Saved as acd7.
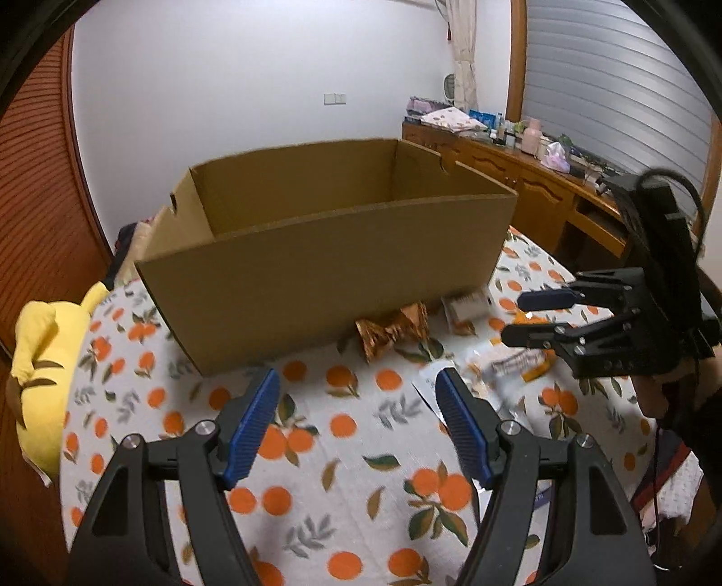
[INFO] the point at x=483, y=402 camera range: 8.7 centimeters
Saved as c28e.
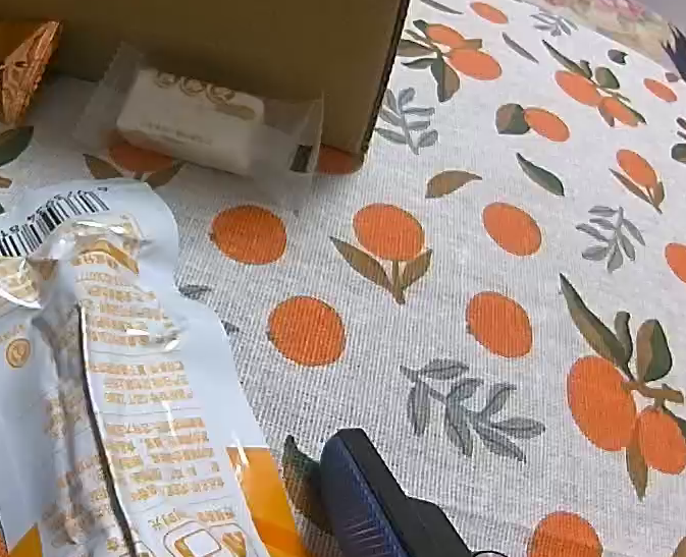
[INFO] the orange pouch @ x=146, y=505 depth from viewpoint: 9.3 centimeters
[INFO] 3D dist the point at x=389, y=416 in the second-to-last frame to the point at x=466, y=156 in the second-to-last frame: 176.0 centimeters
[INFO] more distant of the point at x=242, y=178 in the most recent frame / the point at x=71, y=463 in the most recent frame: The point at x=242, y=178 in the most recent frame
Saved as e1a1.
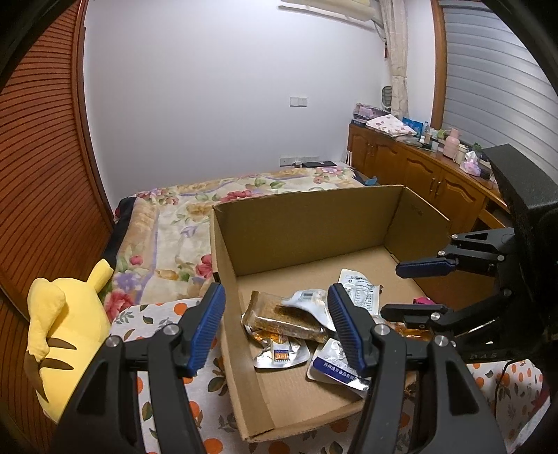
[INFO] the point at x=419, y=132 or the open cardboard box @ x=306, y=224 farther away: The point at x=419, y=132
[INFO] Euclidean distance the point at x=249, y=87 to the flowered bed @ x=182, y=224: 136.7 centimeters
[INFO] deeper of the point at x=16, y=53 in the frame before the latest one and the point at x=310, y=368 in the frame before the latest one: The point at x=16, y=53 in the frame before the latest one
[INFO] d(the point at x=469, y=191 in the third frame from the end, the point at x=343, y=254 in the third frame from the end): 18.2 centimeters
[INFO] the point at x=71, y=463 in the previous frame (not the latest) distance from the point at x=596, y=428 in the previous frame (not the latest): 12.4 centimeters
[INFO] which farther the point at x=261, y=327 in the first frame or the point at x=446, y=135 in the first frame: The point at x=446, y=135 in the first frame
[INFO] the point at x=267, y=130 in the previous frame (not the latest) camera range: 16.9 centimeters
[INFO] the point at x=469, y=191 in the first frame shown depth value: 27.0 centimeters
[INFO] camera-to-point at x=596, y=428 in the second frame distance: 15.0 centimeters
